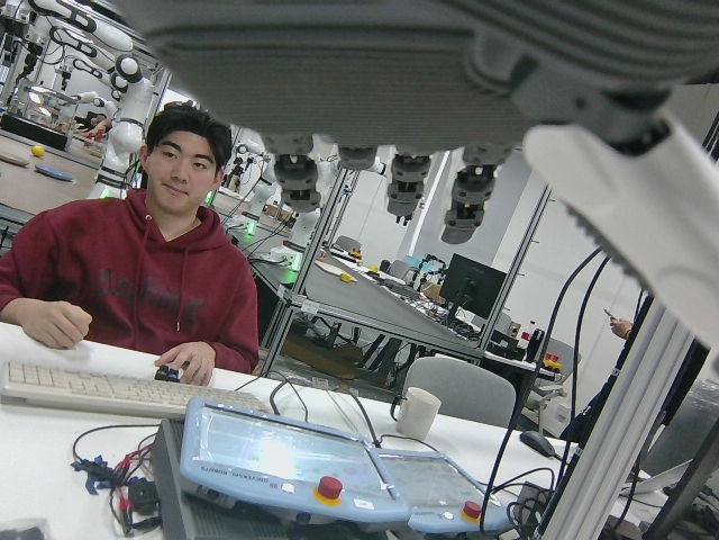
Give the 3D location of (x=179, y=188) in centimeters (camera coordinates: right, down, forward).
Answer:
(-43.4, -19.0, 123.7)

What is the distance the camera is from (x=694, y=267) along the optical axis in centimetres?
9.6

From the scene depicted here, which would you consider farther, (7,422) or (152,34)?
(7,422)

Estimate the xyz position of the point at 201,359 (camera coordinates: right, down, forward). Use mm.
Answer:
(-326, 187, 1062)

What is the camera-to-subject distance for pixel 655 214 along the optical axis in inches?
3.61

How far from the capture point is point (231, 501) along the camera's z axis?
58.2cm

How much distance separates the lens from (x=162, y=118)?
1.210 metres

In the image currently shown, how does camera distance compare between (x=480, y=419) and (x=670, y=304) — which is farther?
(x=480, y=419)

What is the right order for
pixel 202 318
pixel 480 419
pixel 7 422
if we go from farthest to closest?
pixel 480 419, pixel 202 318, pixel 7 422

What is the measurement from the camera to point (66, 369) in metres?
0.880

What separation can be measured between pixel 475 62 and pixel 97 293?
1242mm

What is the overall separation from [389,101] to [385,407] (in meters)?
1.296

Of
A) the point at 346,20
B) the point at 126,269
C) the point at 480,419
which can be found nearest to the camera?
the point at 346,20

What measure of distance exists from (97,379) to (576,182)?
35.71 inches

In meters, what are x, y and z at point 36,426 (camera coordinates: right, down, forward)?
(-0.441, 0.215, 0.703)

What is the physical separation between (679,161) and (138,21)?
0.300 ft

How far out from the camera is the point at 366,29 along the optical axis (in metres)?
0.079

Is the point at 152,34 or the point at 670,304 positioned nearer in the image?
the point at 152,34

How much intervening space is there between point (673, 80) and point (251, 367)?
1342 mm

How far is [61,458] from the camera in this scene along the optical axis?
66.3cm

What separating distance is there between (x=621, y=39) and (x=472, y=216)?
5.81 inches

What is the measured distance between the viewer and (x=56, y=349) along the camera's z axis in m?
0.939

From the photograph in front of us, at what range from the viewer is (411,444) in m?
1.169
